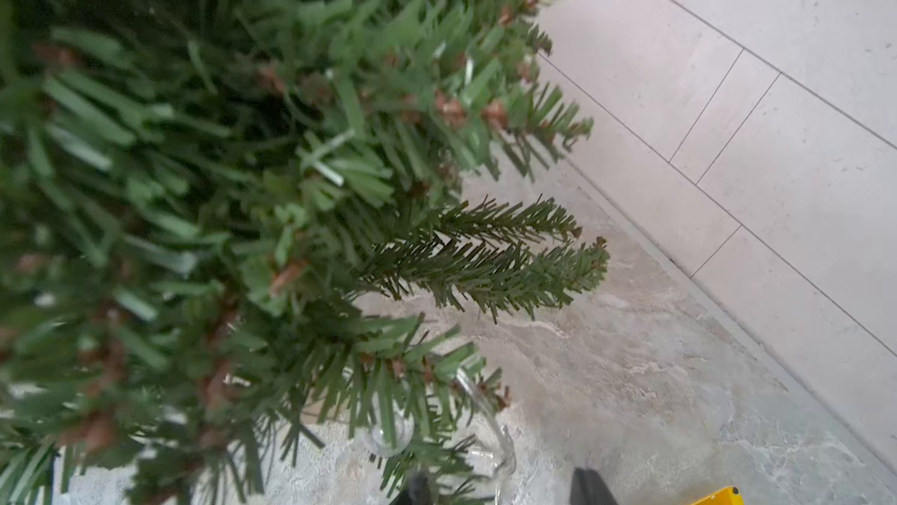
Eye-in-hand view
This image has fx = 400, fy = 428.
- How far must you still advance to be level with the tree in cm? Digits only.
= 0.8
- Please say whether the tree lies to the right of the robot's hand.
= no
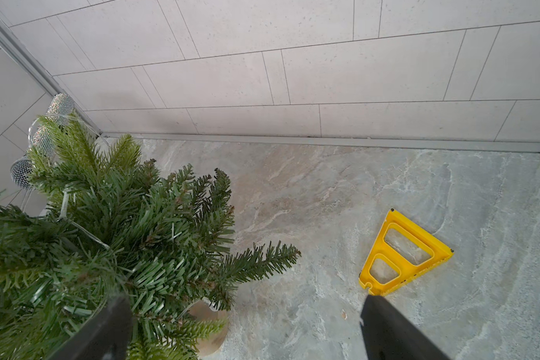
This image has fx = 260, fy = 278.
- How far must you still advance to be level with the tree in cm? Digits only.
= 10.5
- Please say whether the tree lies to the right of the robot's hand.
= no
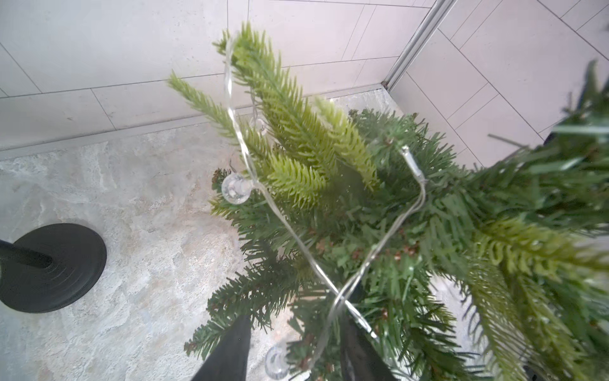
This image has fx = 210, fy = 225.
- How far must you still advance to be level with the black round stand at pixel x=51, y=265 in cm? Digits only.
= 15.4
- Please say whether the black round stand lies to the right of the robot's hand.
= no
